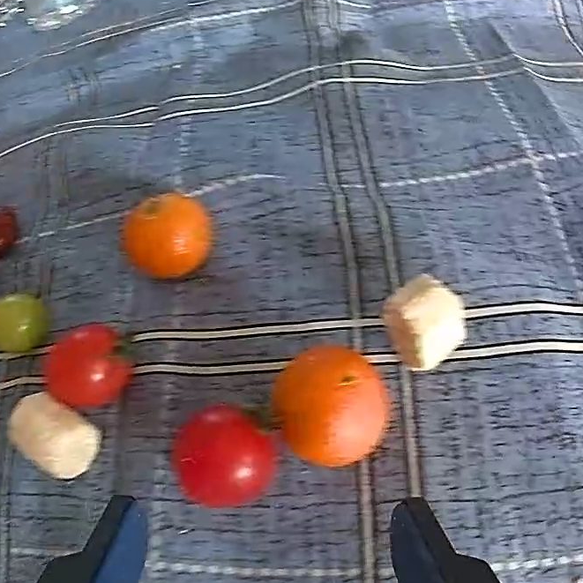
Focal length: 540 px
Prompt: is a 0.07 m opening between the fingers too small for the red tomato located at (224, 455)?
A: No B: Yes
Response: A

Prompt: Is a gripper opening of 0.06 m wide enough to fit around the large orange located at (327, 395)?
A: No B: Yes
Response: B

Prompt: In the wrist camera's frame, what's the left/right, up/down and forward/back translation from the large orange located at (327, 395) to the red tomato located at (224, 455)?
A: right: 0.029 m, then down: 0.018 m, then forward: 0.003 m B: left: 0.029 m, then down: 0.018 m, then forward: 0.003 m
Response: B

